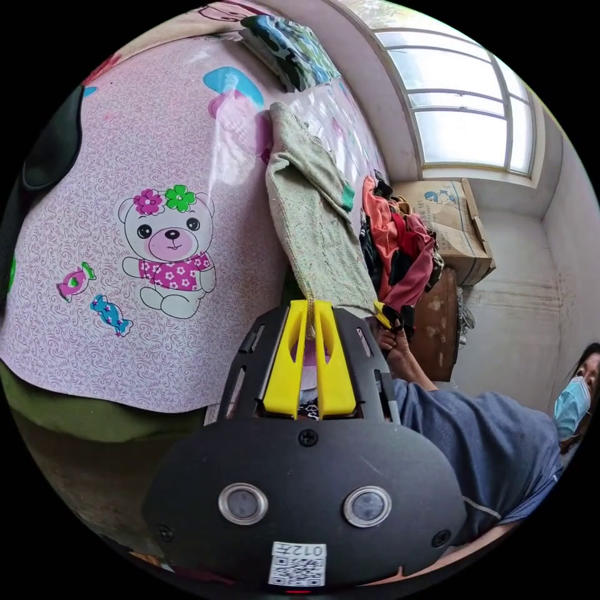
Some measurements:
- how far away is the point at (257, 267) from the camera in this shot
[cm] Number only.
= 27.8
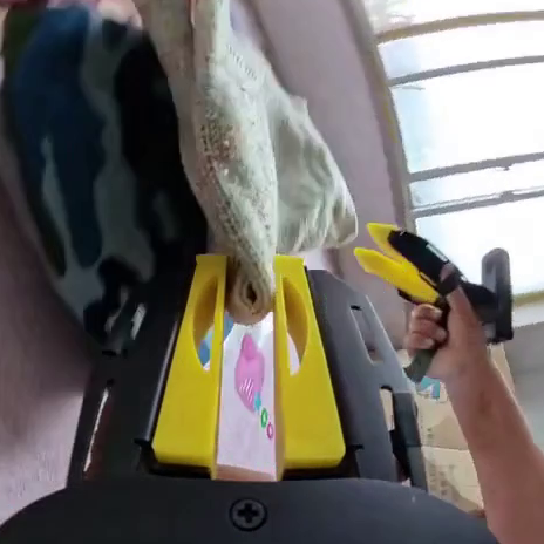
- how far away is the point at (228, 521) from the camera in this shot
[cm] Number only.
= 4.6
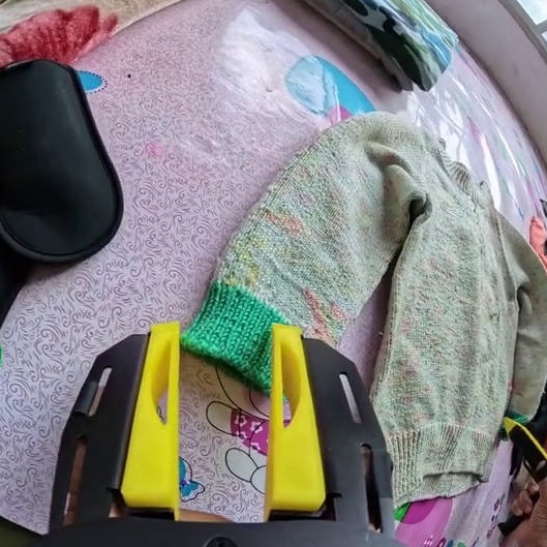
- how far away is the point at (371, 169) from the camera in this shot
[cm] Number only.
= 34.6
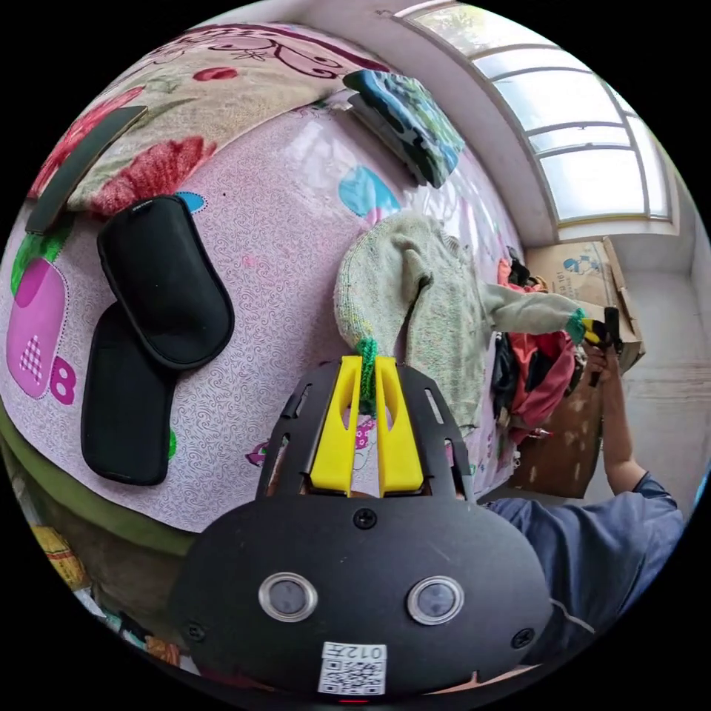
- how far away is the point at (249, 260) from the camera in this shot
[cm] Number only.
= 20.4
